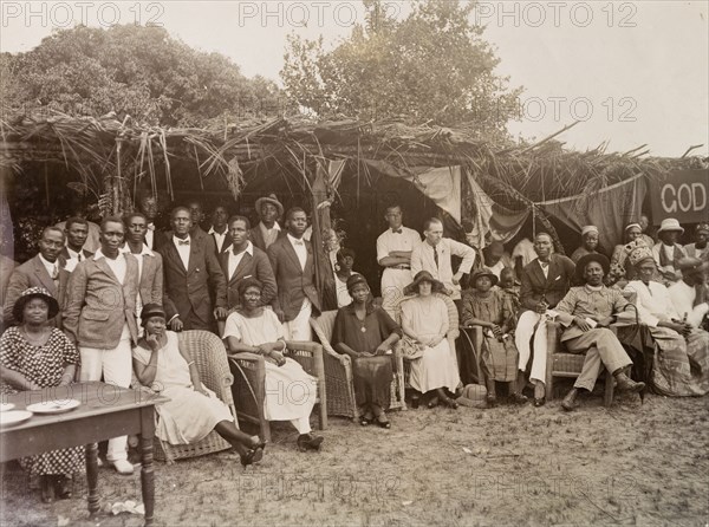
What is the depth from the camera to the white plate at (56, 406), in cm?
332.0
